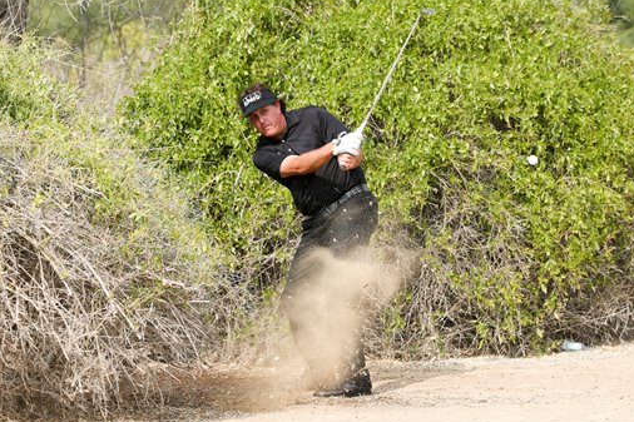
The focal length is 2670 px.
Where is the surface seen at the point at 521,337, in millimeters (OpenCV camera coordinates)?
(1439, 889, 18767)

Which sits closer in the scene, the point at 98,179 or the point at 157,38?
the point at 98,179

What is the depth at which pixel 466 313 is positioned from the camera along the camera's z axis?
18.7m

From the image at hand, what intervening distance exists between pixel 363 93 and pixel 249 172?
3.32 feet

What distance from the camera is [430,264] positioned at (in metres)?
18.2

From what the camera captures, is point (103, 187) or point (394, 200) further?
point (394, 200)

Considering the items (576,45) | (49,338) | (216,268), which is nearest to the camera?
(49,338)

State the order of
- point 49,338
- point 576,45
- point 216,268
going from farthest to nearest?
point 576,45
point 216,268
point 49,338

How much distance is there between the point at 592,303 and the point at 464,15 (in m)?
2.34

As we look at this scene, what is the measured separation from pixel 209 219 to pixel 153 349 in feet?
14.1

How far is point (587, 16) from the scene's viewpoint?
66.1 ft

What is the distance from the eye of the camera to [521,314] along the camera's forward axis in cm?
1844

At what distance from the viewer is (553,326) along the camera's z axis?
1924 cm

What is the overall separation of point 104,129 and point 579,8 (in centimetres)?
585

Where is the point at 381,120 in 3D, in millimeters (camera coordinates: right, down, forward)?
(445, -623, 18423)

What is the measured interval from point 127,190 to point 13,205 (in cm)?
95

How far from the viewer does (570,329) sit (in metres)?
19.4

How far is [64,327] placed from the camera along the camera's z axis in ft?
43.8

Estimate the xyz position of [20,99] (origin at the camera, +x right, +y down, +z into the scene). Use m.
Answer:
(-1.69, -0.64, 15.19)

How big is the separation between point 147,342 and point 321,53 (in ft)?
16.5

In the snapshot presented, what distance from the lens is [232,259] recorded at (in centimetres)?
1719

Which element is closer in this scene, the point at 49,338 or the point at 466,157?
the point at 49,338

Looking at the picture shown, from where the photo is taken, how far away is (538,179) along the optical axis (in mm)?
18153
